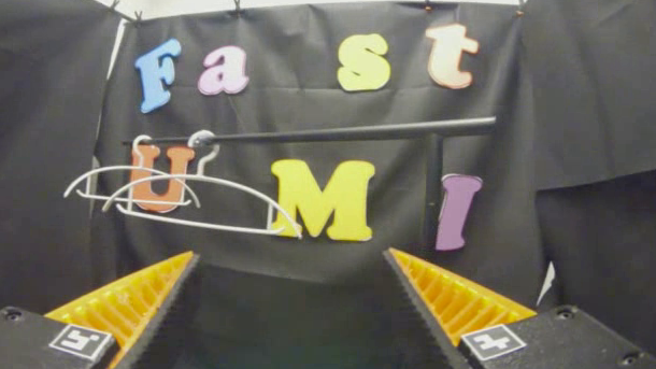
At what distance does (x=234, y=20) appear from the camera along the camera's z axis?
4.224ft

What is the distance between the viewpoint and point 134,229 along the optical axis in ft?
4.011

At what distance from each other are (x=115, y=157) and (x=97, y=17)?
2.338ft

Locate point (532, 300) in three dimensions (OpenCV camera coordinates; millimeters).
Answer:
(751, 521, 1041)

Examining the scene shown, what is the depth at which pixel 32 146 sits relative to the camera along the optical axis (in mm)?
908

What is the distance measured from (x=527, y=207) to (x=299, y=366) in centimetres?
106.1

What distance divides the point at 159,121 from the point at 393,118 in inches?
36.54

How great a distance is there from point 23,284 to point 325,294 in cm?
111.5

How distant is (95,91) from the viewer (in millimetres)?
1146

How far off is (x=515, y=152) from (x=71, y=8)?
6.172ft

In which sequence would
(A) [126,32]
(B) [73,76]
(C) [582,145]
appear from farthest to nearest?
(A) [126,32] > (B) [73,76] > (C) [582,145]

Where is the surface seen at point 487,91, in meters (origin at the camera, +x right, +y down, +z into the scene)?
(0.619, -0.368, 1.169)

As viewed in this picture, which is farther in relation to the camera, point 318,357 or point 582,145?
point 318,357

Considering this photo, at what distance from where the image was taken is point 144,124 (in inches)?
49.76

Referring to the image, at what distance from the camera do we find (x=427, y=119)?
1194 mm

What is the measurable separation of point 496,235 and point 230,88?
3.890 ft

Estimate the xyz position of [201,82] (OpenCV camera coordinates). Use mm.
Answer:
(-513, -460, 1269)

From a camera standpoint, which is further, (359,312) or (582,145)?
(359,312)

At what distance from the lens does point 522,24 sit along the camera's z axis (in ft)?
3.794

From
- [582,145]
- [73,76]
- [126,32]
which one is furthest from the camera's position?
[126,32]

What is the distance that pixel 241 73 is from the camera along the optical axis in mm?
1264

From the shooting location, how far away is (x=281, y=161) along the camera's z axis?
1216 mm

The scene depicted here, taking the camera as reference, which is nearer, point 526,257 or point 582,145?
point 582,145
